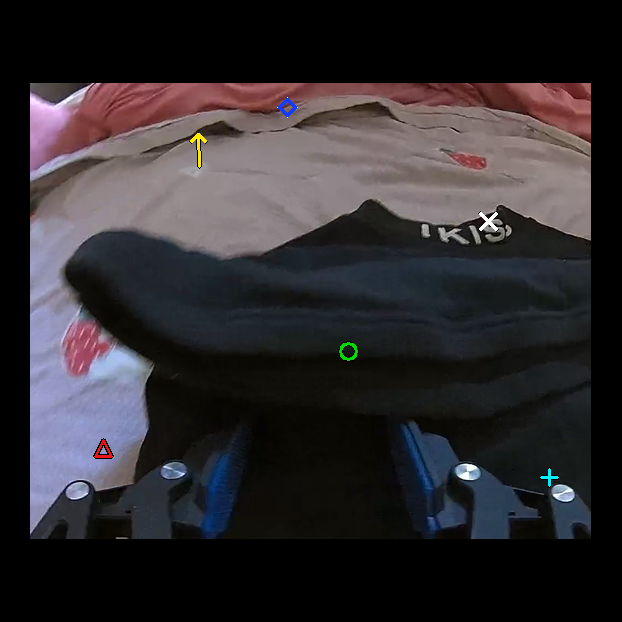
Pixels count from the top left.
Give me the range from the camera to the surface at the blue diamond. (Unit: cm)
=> About 42.3cm
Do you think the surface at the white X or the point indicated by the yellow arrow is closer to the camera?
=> The surface at the white X
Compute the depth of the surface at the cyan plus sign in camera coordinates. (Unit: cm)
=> About 9.9cm
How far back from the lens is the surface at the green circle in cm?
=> About 10.3cm
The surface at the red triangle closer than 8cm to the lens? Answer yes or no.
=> No
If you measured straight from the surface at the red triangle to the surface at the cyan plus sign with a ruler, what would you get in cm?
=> About 20.5cm
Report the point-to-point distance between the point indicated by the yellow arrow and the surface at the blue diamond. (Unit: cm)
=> About 13.3cm
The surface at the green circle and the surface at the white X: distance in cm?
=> About 20.1cm
